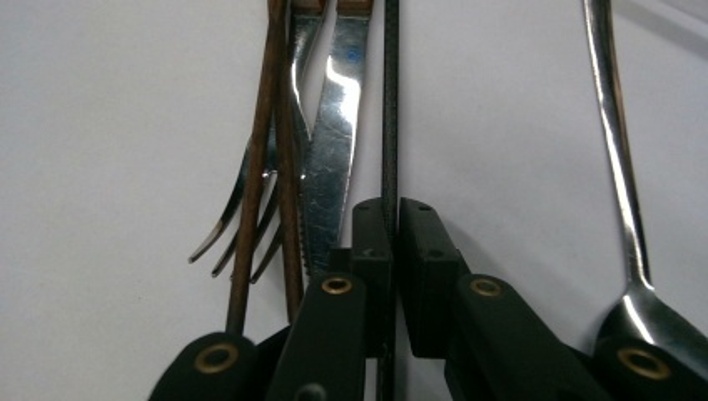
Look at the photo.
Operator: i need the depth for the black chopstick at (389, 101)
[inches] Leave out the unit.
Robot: 5.0
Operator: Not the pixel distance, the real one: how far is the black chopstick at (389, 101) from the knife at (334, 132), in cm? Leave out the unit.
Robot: 2.3
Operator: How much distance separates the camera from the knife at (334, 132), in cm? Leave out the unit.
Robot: 12.3
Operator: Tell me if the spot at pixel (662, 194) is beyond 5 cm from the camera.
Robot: yes
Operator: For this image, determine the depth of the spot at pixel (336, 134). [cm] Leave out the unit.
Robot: 12.3
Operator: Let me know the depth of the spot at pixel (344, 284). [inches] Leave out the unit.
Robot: 2.7
